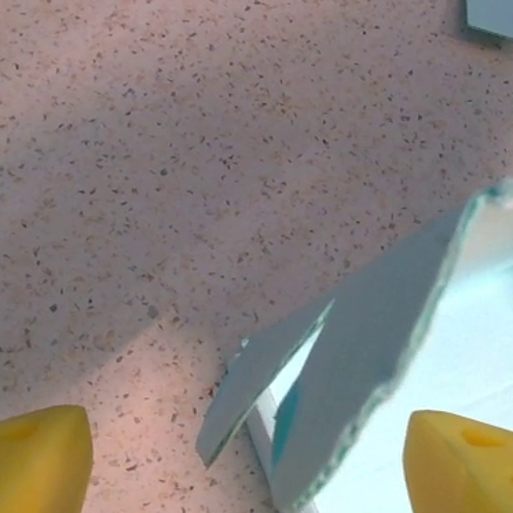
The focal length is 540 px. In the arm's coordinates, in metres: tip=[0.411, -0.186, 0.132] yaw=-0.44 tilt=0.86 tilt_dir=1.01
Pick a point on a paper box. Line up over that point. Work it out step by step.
Paper box: at (505, 317)
Going straight down, the gripper lands at: (211, 444)
Gap right in the image ≈ 0.129 m
Gap up in the image ≈ 0.054 m
Image right, in the arm's axes = (cos(yaw), sin(yaw)) = (cos(-0.44), sin(-0.44)) = (0.905, -0.426)
Image up, in the arm's axes = (-sin(yaw), cos(yaw)) = (0.426, 0.905)
Move = gap right × image right + gap up × image up = 0.129 × (0.905, -0.426) + 0.054 × (0.426, 0.905) = (0.140, -0.006) m
New position = tip + move = (0.411, -0.186) + (0.140, -0.006) = (0.551, -0.192) m
Distance to move = √(0.140² + (-0.006)²) = 0.140 m
Lined up to begin with (within 0.02 m)? 0.140 ≥ 0.02, so no
